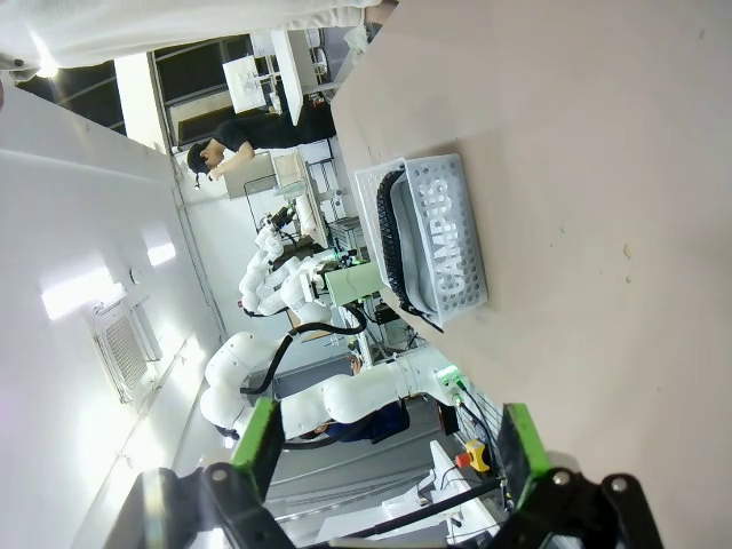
1. Need depth of the spot at pixel x=189, y=450 from the camera. Give it in cm.
About 313.0 centimeters.
2. What depth would a depth sensor at the camera report for the basket @ x=475, y=287? Give it in cm.
About 50.9 centimeters.
3. camera to the spot at pixel x=564, y=394 distance pls
Give it in cm.
About 39.6 centimeters.
4. The spot at pixel x=641, y=196 and the spot at pixel x=334, y=105: which of them is farther from the lens?
The spot at pixel x=334, y=105.
5. Give me the depth of the spot at pixel x=158, y=410. Give it in cm.
About 292.2 centimeters.
6. Can you measure the basket @ x=475, y=287 to the spot at pixel x=190, y=429? Give it in cm.
About 352.4 centimeters.
